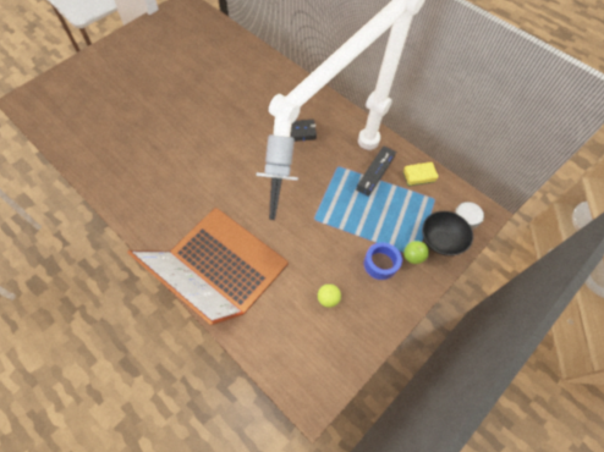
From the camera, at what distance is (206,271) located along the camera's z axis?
1222 millimetres

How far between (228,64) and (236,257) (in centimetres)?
84.1

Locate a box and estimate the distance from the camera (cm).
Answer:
(303, 130), 147.1 cm

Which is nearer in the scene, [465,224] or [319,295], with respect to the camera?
[319,295]

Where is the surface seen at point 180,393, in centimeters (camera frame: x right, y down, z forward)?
(-52.5, 72.4, 173.0)

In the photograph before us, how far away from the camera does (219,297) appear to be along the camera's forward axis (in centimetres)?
115.5

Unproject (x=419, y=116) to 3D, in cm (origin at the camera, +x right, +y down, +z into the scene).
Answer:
(46.2, -42.9, 168.8)

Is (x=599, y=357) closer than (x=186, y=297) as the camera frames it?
No

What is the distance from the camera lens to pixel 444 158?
68.41 inches

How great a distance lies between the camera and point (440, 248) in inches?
51.03

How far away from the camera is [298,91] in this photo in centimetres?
106.7

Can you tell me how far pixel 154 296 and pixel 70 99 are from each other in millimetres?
915

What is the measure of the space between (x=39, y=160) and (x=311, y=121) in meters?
1.70

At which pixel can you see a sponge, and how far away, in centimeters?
(419, 174), 139.3 centimeters

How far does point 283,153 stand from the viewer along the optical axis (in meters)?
1.07

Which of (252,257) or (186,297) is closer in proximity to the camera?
(186,297)

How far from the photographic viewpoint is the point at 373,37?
1.04 m

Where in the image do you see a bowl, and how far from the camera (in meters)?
(448,233), 1.322 meters

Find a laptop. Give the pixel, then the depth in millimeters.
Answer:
(215, 268), 1228 millimeters

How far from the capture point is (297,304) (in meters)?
1.20

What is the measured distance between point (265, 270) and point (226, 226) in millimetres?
195
